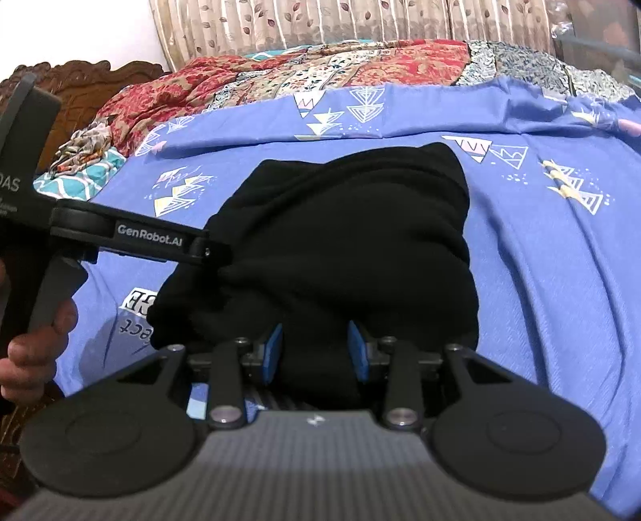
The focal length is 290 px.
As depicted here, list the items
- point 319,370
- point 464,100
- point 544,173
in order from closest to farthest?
point 319,370
point 544,173
point 464,100

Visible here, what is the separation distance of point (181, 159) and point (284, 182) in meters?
0.59

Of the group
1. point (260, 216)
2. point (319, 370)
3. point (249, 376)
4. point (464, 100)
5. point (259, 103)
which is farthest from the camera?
point (259, 103)

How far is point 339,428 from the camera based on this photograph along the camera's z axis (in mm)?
53

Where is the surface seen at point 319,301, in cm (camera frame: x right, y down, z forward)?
(0.3, 2.0, 14.0)

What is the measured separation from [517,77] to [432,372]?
2.477ft

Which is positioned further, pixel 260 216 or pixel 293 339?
pixel 260 216

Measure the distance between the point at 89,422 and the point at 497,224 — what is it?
286mm

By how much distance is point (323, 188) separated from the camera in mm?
192

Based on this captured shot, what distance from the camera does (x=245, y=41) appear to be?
117.5 cm

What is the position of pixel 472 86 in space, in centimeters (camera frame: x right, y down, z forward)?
(31.8, -33.9, 45.8)

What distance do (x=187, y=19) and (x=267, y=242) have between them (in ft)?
5.55

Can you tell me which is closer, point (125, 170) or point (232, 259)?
point (232, 259)

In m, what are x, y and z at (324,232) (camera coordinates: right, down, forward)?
(0.007, -0.014, 0.162)

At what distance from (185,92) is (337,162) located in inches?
38.16

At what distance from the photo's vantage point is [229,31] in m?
1.15

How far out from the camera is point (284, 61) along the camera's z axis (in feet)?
3.34

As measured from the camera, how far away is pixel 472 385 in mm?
62

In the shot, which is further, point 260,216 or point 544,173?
point 544,173

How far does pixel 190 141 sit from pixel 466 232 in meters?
0.68

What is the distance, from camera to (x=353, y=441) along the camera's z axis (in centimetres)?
4.9

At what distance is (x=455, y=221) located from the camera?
16.4cm

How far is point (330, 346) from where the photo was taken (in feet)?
0.44
